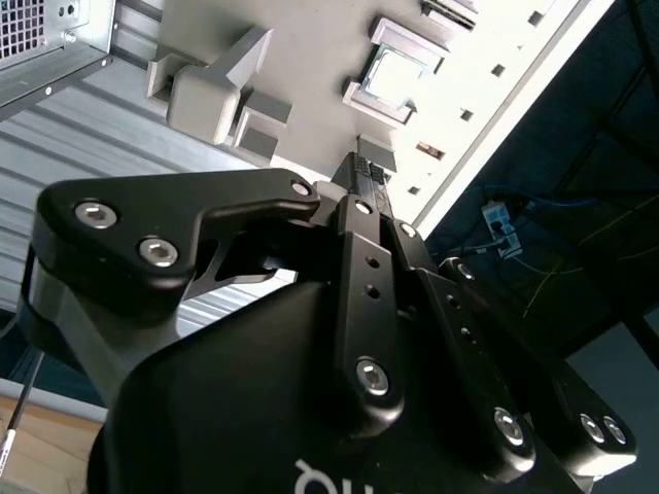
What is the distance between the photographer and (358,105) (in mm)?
317

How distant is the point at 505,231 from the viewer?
1.382m

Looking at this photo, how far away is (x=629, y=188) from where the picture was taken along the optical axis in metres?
1.259

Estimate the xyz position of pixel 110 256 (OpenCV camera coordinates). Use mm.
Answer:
(-36, 2, 68)

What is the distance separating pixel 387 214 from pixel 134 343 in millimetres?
95

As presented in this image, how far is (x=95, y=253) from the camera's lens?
6.8 centimetres

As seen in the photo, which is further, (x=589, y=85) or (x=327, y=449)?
(x=589, y=85)

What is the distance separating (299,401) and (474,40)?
316 millimetres

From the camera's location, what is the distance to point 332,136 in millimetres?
347

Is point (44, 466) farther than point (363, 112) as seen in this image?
Yes

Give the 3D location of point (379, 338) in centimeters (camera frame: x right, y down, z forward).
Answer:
(1.0, 1.8, 7.8)

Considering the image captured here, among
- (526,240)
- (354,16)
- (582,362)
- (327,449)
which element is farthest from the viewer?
(582,362)

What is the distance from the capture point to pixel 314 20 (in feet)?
0.962

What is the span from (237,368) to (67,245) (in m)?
0.035

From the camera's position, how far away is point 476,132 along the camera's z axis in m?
0.347

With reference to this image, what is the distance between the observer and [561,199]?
48.75 inches

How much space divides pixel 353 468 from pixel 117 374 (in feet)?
0.131
